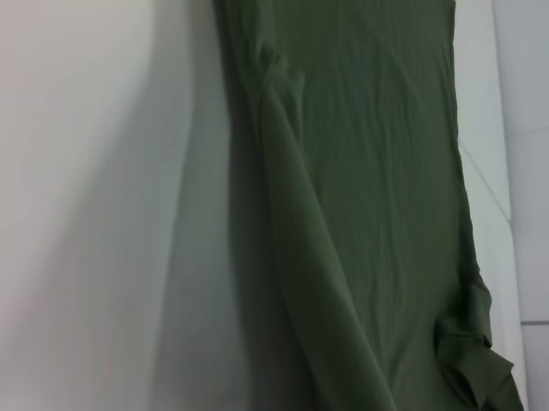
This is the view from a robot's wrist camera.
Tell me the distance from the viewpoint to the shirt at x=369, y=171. Approximately 16.6 inches
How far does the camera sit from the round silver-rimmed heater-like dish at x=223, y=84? Not in frame
